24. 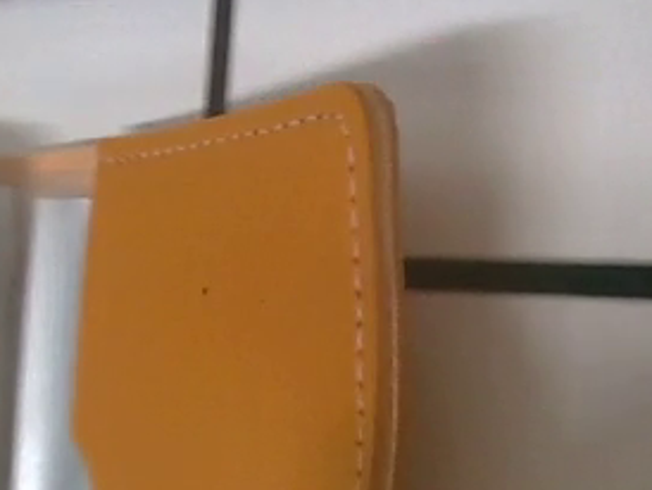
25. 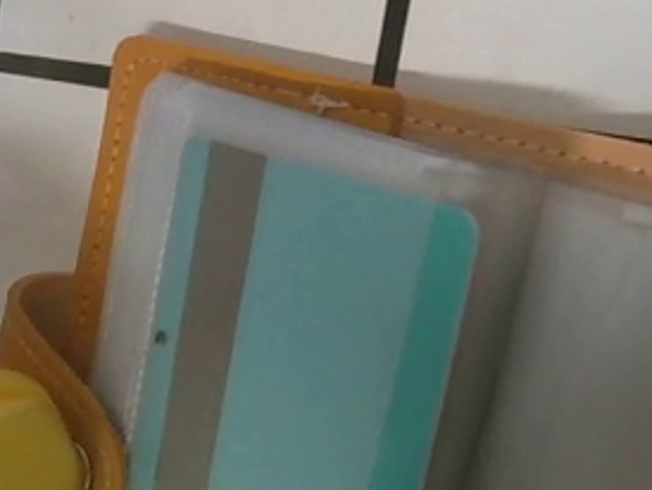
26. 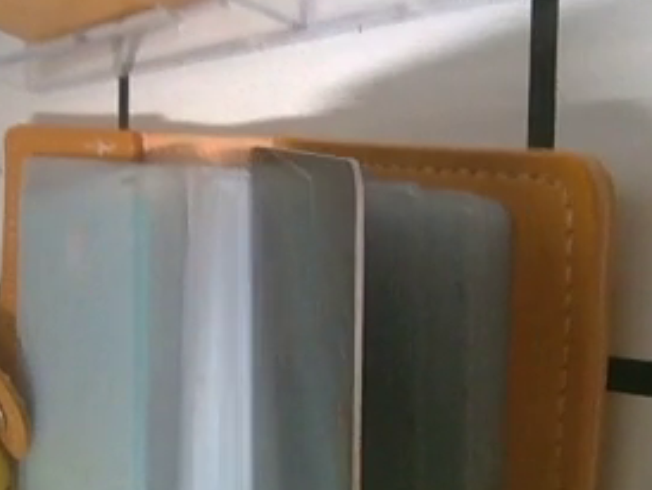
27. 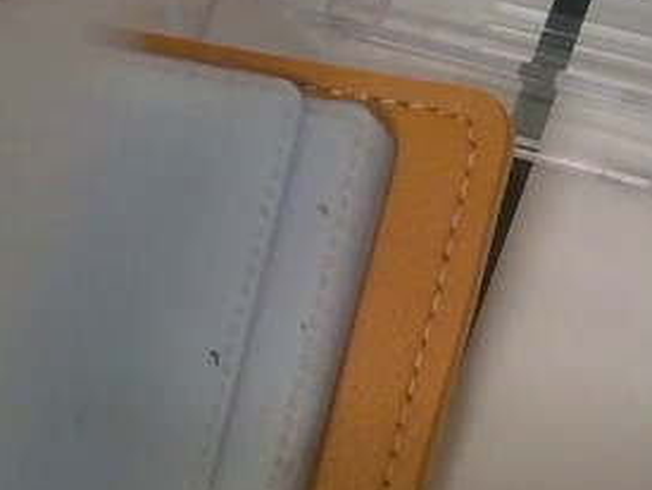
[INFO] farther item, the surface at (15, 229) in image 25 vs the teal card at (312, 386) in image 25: The surface at (15, 229) in image 25.
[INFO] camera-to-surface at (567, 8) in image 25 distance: 11.0 cm.
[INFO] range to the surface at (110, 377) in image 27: 9.7 cm.
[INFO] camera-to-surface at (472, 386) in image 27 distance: 9.9 cm.
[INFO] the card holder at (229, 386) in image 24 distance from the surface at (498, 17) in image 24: 5.1 cm.
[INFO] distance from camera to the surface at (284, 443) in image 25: 11.7 cm.
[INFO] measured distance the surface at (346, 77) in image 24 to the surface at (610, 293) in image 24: 4.2 cm.
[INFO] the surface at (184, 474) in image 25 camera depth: 13.0 cm.
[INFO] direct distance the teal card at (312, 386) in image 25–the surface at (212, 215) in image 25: 2.9 cm.
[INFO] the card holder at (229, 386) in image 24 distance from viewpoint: 10.5 cm.
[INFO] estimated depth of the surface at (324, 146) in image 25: 11.5 cm.
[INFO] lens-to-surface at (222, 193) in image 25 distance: 12.6 cm.
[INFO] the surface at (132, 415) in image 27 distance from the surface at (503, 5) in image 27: 6.1 cm.
